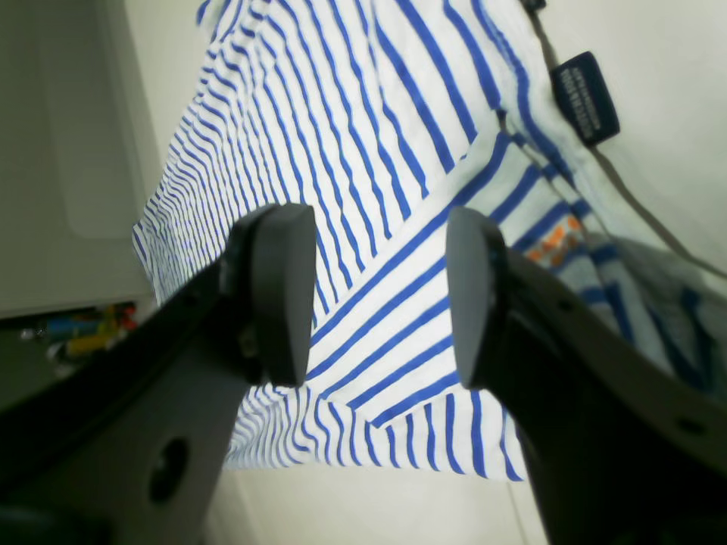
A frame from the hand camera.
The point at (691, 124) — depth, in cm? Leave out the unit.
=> 12.5
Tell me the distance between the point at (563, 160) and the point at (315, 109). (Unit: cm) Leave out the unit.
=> 17.8
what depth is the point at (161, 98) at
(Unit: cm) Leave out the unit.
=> 53.6
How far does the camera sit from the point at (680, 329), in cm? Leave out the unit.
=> 13.2
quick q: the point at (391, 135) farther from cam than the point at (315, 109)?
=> No.
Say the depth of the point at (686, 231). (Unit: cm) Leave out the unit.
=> 13.0
